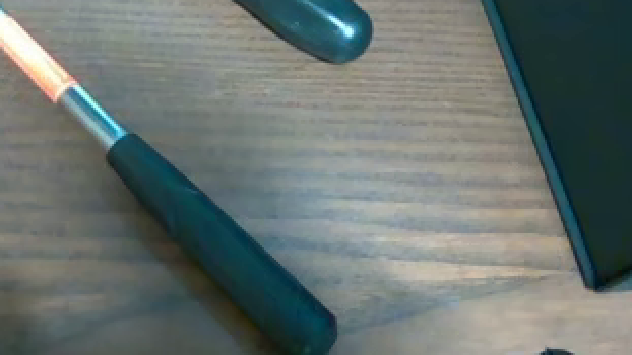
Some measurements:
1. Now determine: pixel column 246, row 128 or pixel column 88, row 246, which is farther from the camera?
The farther one is pixel column 246, row 128.
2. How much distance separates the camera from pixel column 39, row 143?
The camera is 191 millimetres from pixel column 39, row 143.
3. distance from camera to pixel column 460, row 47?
The depth is 245 millimetres.
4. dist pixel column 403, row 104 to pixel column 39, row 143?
About 119 millimetres apart.
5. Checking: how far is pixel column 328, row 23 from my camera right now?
Pixel column 328, row 23 sits about 217 millimetres away.
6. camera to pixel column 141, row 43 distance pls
It's 216 millimetres away.
